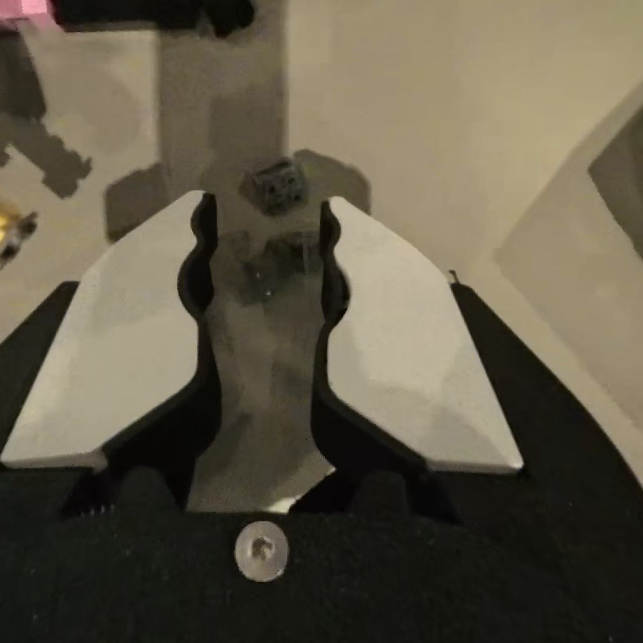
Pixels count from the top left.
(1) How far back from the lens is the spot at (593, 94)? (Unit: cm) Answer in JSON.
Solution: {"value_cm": 18.6}
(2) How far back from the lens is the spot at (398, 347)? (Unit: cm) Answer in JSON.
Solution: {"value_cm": 8.3}
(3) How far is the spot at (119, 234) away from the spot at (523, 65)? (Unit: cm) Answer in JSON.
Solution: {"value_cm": 17.5}
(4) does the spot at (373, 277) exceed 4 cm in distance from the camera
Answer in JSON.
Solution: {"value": true}
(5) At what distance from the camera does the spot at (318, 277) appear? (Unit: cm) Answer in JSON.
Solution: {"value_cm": 18.2}
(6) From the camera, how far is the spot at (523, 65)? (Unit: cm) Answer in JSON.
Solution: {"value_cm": 17.8}
